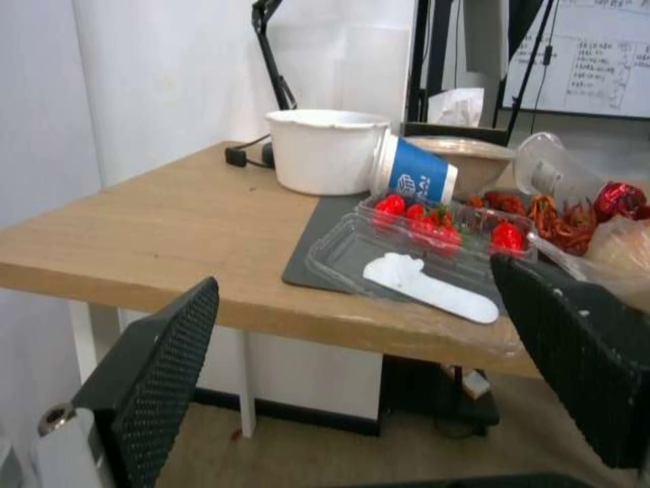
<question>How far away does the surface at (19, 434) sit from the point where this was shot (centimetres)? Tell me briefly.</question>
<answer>77.9 cm.</answer>
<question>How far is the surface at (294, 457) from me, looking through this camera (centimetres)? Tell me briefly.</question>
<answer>That's 105.4 cm.</answer>
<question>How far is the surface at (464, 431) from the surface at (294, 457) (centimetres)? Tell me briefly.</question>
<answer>That's roughly 61.0 cm.</answer>
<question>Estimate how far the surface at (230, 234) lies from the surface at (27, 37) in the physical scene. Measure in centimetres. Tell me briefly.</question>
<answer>Around 74.4 cm, point to point.</answer>
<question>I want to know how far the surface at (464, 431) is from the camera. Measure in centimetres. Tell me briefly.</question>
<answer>117.5 cm from the camera.</answer>
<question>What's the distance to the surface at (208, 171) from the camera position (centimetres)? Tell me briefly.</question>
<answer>About 63.4 cm.</answer>
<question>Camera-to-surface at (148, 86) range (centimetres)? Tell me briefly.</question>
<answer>90.7 cm, roughly.</answer>
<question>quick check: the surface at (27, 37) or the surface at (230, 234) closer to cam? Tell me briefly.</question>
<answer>The surface at (230, 234).</answer>
